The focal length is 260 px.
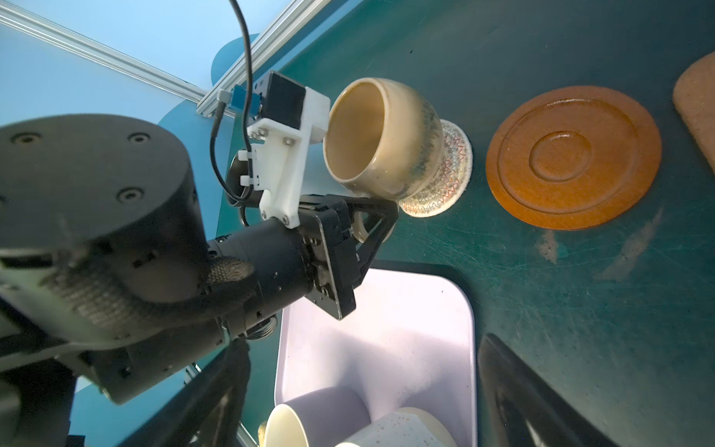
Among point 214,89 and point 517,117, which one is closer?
point 517,117

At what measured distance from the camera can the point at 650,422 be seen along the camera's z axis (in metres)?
0.169

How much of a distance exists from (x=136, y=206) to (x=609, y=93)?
0.290 meters

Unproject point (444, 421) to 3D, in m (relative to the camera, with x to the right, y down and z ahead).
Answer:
(0.080, 0.169, 0.251)

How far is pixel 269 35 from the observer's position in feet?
1.523

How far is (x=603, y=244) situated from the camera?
0.189m

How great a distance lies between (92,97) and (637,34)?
979 millimetres

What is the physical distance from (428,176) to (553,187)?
9.9 cm

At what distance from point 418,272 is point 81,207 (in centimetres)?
26.6

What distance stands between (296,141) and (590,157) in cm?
21.9

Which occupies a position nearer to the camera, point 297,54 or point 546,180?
point 546,180

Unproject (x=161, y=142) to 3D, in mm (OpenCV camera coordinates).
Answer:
(-65, -25, 84)

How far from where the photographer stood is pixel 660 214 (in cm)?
17.1

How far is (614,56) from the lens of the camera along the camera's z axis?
0.631 feet

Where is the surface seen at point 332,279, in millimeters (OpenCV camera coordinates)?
(-14, 29, 152)

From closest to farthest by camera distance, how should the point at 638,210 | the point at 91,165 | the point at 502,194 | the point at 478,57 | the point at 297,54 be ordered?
the point at 91,165 < the point at 638,210 < the point at 502,194 < the point at 478,57 < the point at 297,54

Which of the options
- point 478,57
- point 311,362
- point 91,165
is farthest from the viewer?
point 311,362

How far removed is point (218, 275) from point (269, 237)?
36 mm

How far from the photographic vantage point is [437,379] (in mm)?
260

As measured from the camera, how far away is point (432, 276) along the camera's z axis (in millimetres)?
271

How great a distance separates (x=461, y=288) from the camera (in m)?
0.256

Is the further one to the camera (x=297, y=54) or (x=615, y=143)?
(x=297, y=54)

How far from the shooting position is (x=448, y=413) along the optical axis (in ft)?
0.816
